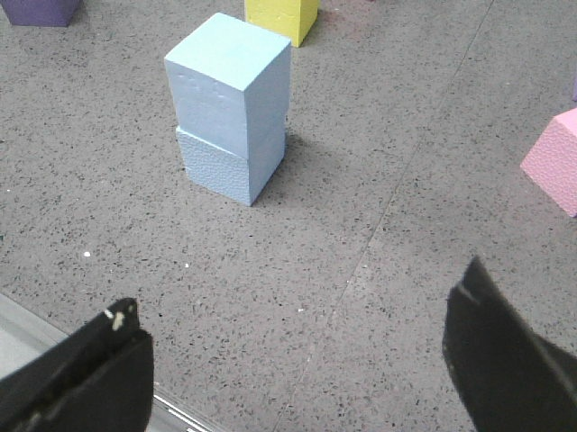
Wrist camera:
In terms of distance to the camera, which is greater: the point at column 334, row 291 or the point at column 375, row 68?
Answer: the point at column 375, row 68
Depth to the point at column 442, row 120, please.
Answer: ~0.420 m
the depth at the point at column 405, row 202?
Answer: ~0.363 m
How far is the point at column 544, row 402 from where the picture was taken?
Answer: ~0.074 m
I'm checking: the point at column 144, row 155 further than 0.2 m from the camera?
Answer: yep
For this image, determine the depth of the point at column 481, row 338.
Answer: ~0.096 m
